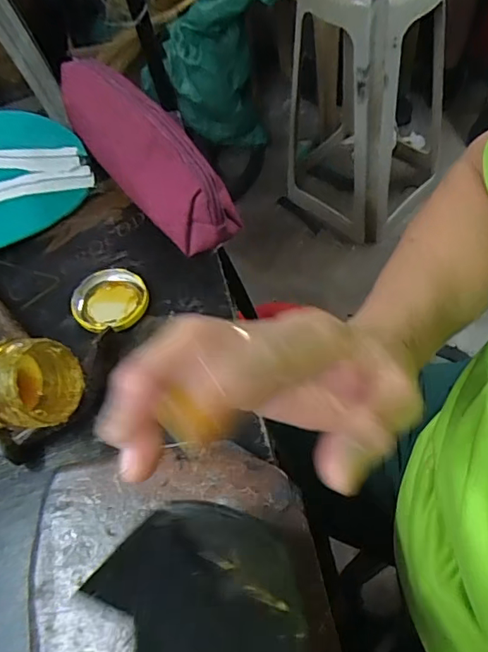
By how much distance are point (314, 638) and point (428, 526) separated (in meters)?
0.125

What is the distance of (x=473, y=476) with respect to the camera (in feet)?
0.847

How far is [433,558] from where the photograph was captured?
1.045 feet

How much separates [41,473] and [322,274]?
1028 mm

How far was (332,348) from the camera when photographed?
7.89 inches

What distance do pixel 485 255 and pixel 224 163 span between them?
1228mm

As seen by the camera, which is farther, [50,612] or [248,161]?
[248,161]

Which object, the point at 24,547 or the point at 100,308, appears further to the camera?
the point at 100,308

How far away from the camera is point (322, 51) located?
4.830 feet

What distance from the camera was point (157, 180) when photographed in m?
0.455

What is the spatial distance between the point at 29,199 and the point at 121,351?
0.629 ft

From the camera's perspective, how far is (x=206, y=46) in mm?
1377

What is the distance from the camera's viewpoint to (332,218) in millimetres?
1472

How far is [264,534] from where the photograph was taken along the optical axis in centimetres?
26.4

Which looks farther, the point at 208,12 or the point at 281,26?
the point at 281,26

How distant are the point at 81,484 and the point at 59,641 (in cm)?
9.4

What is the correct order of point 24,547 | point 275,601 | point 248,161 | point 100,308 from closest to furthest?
point 275,601 → point 24,547 → point 100,308 → point 248,161

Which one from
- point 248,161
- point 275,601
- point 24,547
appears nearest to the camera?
point 275,601

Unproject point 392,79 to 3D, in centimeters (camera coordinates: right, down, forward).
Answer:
(32.2, -50.0, 109.0)

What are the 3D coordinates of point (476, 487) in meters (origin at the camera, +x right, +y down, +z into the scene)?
(0.132, 0.092, 0.254)

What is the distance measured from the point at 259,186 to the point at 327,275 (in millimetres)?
377

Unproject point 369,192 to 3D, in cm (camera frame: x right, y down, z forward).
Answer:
(33.5, -33.0, 131.3)

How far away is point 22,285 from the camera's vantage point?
0.472 m
